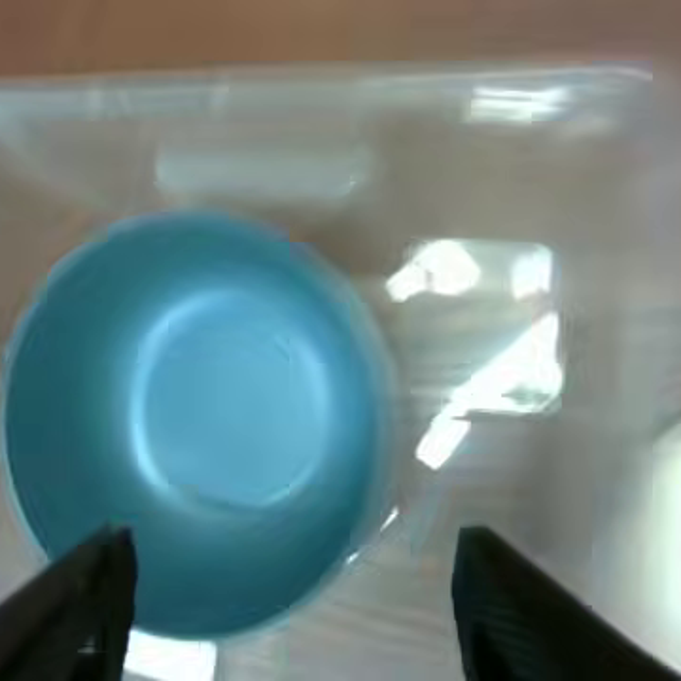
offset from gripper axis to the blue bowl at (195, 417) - 4.3 centimetres to the left; 8.6 centimetres down
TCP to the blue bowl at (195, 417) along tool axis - 18.1 centimetres
